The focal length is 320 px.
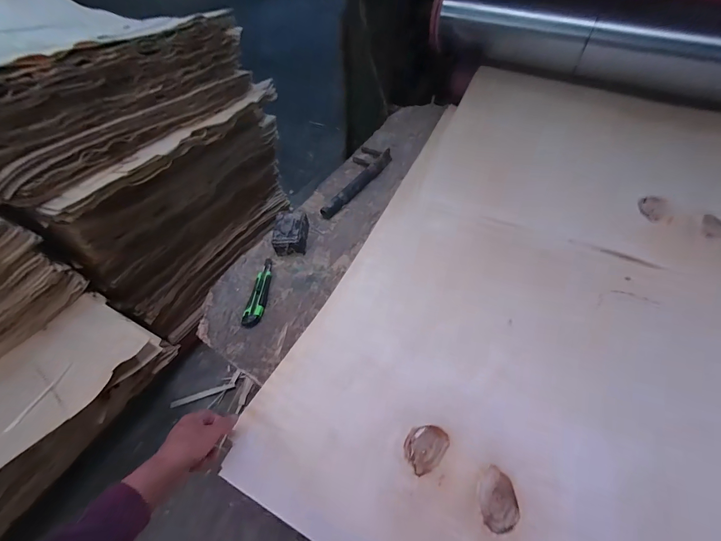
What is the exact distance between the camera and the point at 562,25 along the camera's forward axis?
92.3cm

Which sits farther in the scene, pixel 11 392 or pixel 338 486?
pixel 11 392

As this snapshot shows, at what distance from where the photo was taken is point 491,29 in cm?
104.5

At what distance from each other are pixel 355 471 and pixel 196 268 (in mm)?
1076

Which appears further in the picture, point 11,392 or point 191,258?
point 191,258

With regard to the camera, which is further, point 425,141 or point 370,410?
point 425,141

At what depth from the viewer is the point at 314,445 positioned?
531 millimetres

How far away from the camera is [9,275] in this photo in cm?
78.3

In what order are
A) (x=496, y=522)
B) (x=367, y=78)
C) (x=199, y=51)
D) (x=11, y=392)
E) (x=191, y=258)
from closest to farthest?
1. (x=496, y=522)
2. (x=11, y=392)
3. (x=199, y=51)
4. (x=367, y=78)
5. (x=191, y=258)

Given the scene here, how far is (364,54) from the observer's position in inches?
42.02

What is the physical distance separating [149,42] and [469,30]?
3.242 feet

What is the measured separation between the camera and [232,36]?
3.372 ft

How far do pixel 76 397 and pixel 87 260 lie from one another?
441 mm

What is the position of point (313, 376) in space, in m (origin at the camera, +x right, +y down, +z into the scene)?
(-0.088, 0.198, 0.592)

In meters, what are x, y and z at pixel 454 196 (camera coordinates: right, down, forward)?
(0.252, -0.199, 0.848)

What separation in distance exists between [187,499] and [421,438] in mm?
1075

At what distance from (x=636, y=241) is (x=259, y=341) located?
0.876 metres

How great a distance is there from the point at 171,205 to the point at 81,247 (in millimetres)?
270

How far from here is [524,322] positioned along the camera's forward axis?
2.062 feet

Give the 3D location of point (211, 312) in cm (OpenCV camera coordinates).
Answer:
(-34.1, 9.7, 72.3)

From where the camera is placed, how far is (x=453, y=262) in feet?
2.341

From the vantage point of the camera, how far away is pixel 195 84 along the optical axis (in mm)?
990

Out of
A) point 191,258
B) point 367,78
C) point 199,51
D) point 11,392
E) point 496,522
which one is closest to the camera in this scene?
point 496,522
